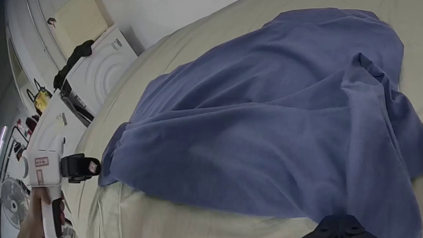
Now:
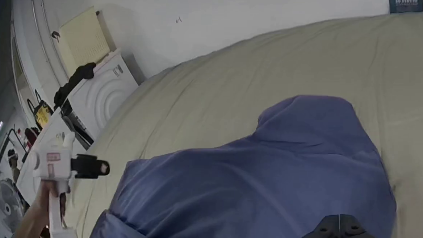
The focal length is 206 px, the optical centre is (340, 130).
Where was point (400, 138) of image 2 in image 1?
[420, 66]
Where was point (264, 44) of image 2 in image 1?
out of view
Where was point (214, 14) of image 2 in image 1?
out of view
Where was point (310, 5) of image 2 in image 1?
out of view
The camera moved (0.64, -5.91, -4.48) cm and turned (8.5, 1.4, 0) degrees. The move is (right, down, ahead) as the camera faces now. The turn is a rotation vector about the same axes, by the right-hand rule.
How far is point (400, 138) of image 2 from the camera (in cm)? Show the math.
In image 1: (420, 66)
Lens distortion: too large to triangulate
Estimated depth ~ 30.5 cm
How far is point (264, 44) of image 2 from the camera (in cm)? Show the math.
In image 1: out of view, so can't triangulate
Estimated depth ~ 77.8 cm
